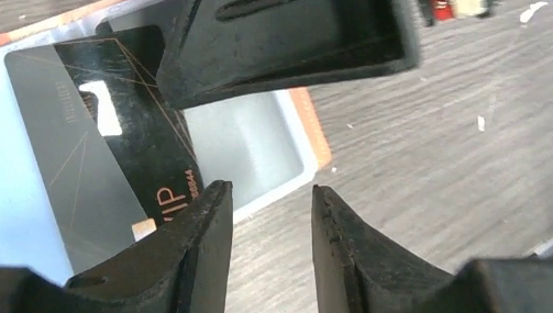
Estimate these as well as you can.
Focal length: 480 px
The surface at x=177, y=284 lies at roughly 0.075 m from the camera.
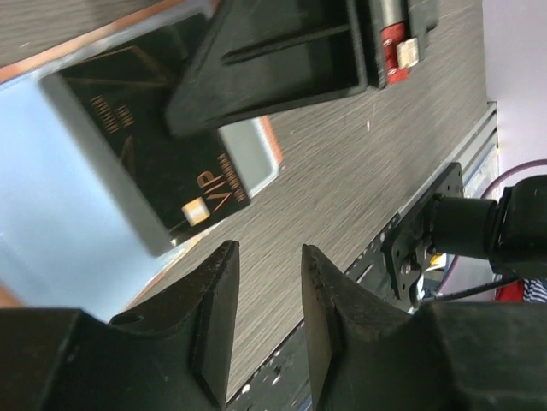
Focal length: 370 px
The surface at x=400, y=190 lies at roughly 0.364 m from the camera.
